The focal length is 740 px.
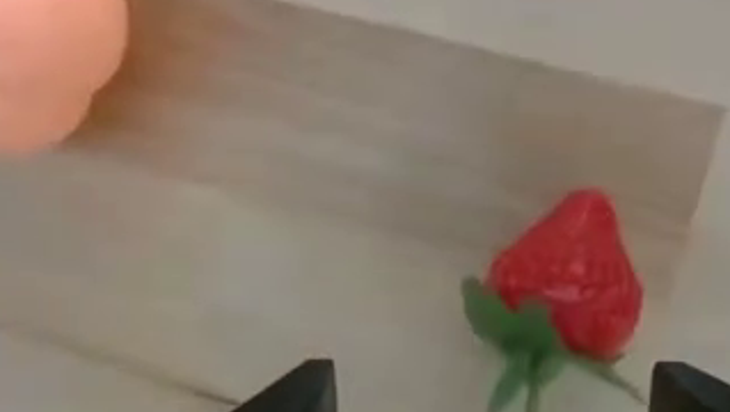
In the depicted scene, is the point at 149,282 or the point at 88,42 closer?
the point at 88,42

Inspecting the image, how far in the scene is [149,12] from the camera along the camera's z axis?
0.17 meters

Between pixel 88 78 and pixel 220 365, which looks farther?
pixel 220 365

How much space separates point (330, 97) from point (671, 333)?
0.297ft

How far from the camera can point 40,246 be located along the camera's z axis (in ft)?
0.61

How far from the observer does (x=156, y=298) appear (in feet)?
0.59

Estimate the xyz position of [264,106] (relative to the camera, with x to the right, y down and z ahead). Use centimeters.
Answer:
(-2.2, -2.2, 16.9)

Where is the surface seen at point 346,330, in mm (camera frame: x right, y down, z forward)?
(-4, 29, 171)

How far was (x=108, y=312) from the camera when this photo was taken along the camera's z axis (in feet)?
0.60

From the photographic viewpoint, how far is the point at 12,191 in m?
0.18

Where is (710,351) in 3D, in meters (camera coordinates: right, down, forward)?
(0.076, 0.032, 0.154)

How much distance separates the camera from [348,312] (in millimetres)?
171

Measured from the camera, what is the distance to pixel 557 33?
0.15 metres

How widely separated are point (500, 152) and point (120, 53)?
0.263 ft

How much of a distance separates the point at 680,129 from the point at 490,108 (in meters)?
0.04

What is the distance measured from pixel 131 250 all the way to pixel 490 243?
0.276 ft

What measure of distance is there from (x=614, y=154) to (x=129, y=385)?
12.6 centimetres

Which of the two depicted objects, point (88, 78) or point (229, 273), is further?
point (229, 273)

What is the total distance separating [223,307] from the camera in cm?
17.7

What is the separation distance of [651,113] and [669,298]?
4.0 cm

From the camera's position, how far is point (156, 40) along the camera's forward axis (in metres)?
0.17
